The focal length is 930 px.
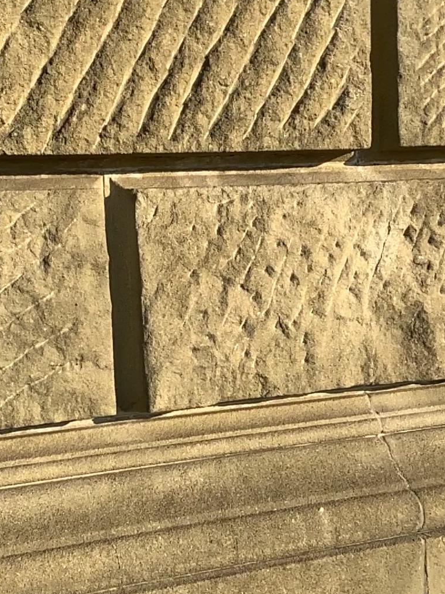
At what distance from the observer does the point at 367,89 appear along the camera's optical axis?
6.47 feet

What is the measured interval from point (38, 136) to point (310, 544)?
95 centimetres

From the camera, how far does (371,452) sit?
2036mm

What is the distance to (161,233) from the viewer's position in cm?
181

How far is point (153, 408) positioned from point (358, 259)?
0.54m

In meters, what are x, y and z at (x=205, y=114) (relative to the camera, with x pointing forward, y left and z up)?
(1.82, 0.03, 0.36)

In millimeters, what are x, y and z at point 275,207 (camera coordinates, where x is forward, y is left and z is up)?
(1907, -107, 184)

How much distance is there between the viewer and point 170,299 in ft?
5.98

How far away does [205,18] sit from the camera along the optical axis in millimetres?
1812

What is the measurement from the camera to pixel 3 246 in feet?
5.52

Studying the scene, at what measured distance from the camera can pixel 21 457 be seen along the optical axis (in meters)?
1.80

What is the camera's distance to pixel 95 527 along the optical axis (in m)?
1.75

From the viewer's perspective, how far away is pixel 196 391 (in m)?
1.86

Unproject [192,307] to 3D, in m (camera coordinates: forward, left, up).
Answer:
(1.84, 0.06, -0.02)

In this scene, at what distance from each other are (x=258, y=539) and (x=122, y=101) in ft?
2.91
